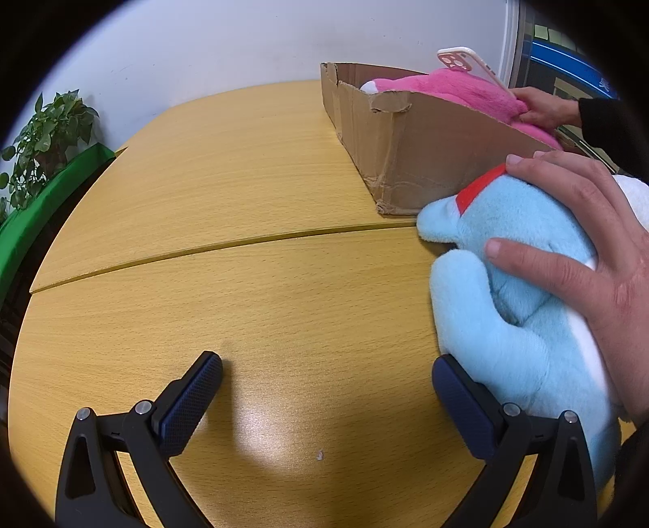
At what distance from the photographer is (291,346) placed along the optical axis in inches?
5.00

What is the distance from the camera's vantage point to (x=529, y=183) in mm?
99

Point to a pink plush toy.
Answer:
(454,87)

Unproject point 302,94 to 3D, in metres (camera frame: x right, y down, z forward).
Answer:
(-0.052, -0.421, 0.464)

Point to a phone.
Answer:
(467, 61)

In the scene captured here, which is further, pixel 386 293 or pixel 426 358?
pixel 386 293

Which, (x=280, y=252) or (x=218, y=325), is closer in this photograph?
(x=218, y=325)

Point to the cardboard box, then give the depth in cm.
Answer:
(422, 150), 13.5 cm

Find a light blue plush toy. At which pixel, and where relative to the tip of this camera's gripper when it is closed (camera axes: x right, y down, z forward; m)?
(523, 293), offset (0.099, -0.027, -0.035)

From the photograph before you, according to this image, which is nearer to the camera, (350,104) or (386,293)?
(386,293)

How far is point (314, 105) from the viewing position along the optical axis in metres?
0.393

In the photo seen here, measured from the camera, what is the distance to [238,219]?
0.188m

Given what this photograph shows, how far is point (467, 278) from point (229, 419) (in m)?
0.131

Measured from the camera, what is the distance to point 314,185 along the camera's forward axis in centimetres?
21.4

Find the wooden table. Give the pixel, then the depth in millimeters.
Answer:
[252,195], 208 millimeters

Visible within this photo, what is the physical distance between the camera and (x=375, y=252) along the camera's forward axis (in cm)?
16.5

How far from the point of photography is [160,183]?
23.7 cm

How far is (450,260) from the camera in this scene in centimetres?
11.0

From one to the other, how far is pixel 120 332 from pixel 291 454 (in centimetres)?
13.6

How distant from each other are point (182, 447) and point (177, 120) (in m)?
0.646

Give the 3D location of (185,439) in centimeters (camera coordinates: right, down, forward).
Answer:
(-5.0, 5.8, 6.7)

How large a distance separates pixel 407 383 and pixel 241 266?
12.2cm
